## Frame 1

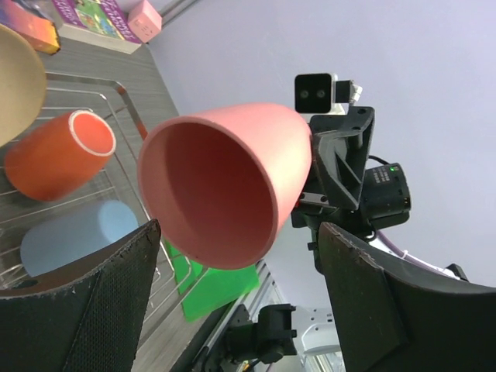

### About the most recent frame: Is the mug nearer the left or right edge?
left

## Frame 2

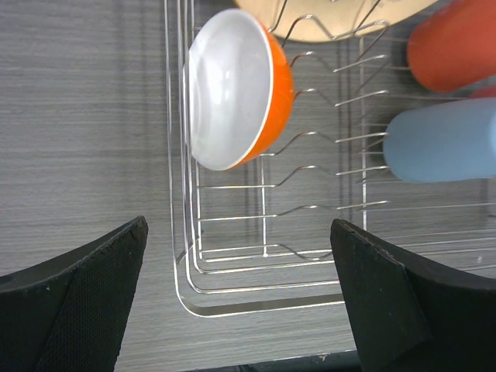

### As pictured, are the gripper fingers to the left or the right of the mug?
left

